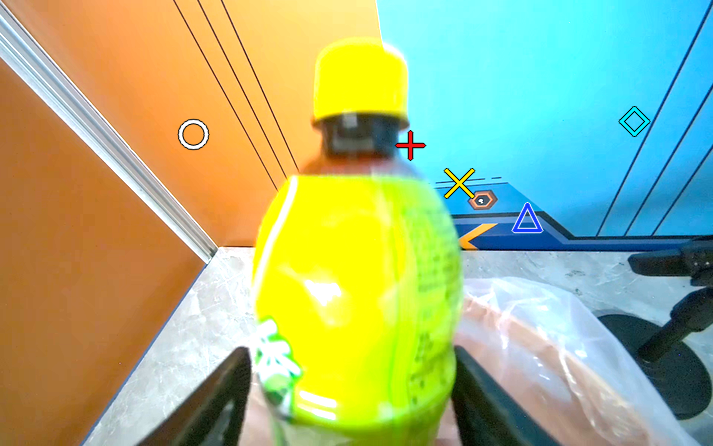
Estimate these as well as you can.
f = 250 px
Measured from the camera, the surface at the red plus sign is 41.6 centimetres away.
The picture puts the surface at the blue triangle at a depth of 45.4 centimetres.
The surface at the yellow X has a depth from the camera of 44.1 centimetres.
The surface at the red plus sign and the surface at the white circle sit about 42.7 centimetres from each other.
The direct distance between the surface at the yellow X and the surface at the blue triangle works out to 14.2 centimetres.
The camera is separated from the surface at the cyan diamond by 32.3 centimetres.
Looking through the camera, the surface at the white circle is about 50.5 centimetres away.
